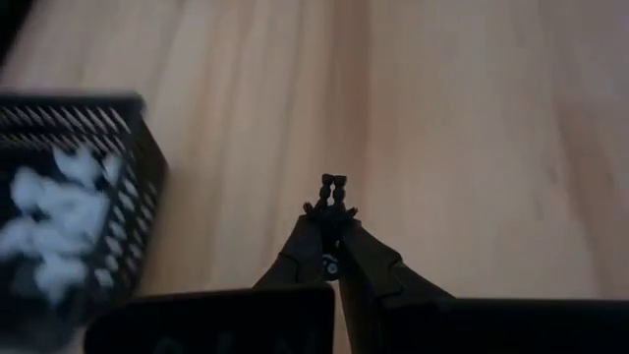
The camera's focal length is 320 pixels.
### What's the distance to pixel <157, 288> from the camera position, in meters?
Looks like 0.169 m.

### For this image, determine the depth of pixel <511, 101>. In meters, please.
About 0.189 m from the camera.

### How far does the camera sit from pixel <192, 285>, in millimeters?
Roughly 168 mm.

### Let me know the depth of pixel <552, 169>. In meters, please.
0.173 m, roughly.

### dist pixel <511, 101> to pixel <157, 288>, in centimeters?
They're about 22.8 cm apart.

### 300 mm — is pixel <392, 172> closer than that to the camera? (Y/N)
Y

